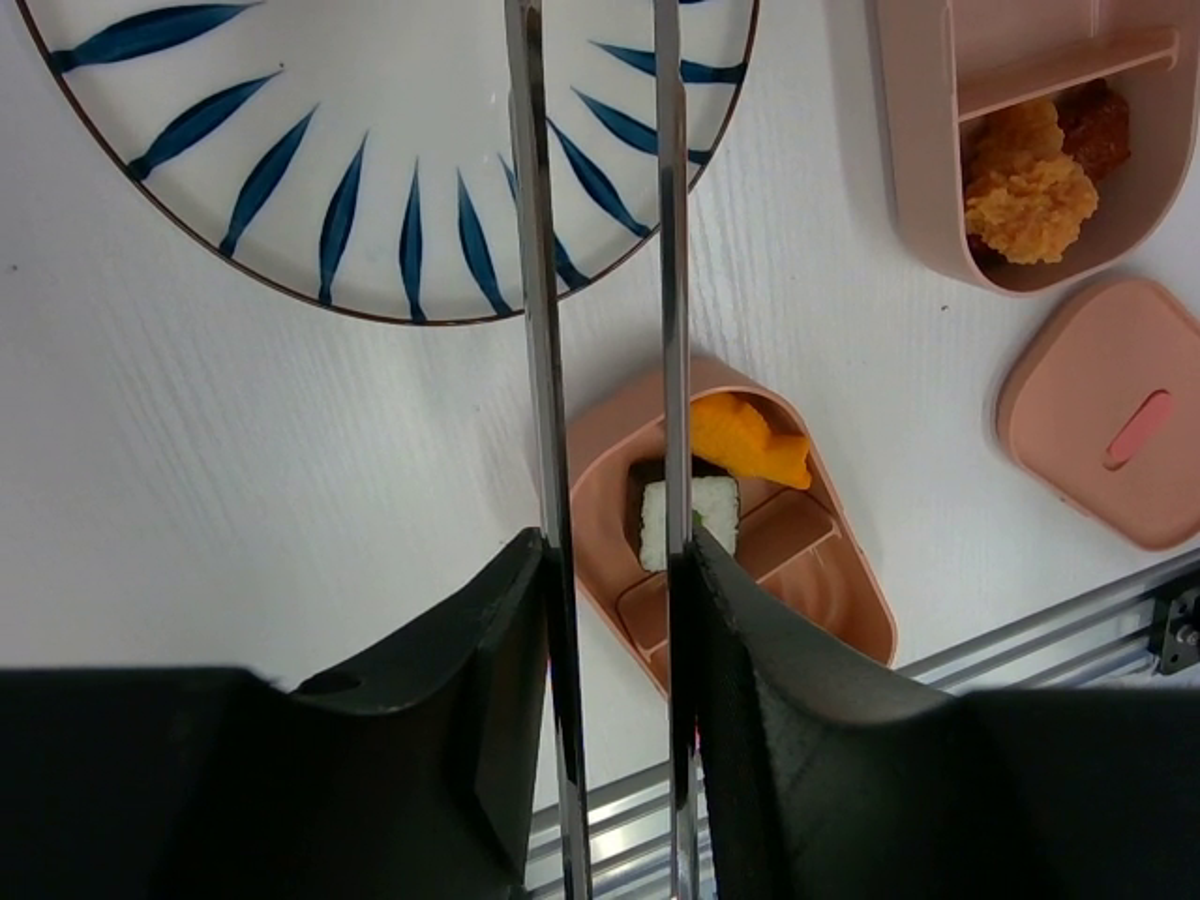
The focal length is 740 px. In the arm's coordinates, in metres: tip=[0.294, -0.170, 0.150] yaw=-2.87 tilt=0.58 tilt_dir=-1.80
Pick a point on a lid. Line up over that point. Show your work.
Lid: at (1101, 398)
Spot straight below the gripper: (507, 374)
Error right in the image ≈ 0.289 m
Error up in the image ≈ -0.037 m
Image right, in the arm's axes = (cos(yaw), sin(yaw)) = (cos(-2.87), sin(-2.87)) = (-0.963, -0.268)
Image up, in the arm's axes = (-sin(yaw), cos(yaw)) = (0.268, -0.963)
Move = error right × image right + error up × image up = 0.289 × (-0.963, -0.268) + (-0.037) × (0.268, -0.963) = (-0.288, -0.042) m
Target = tip + move = (0.294, -0.170) + (-0.288, -0.042) = (0.006, -0.212) m
Distance to move = √((-0.288)² + (-0.042)²) = 0.291 m
Already lined up (within 0.02 m)? 0.291 ≥ 0.02, so no
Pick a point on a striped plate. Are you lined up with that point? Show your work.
Striped plate: at (323, 139)
Spot straight below the gripper: (507, 374)
Error right in the image ≈ -0.052 m
Error up in the image ≈ 0.080 m
Image right, in the arm's axes = (cos(yaw), sin(yaw)) = (cos(-2.87), sin(-2.87)) = (-0.963, -0.268)
Image up, in the arm's axes = (-sin(yaw), cos(yaw)) = (0.268, -0.963)
Move = error right × image right + error up × image up = -0.052 × (-0.963, -0.268) + 0.080 × (0.268, -0.963) = (0.072, -0.063) m
Target = tip + move = (0.294, -0.170) + (0.072, -0.063) = (0.366, -0.233) m
Distance to move = √(0.072² + (-0.063)²) = 0.096 m
Lined up (within 0.02 m)? 0.096 ≥ 0.02, so no
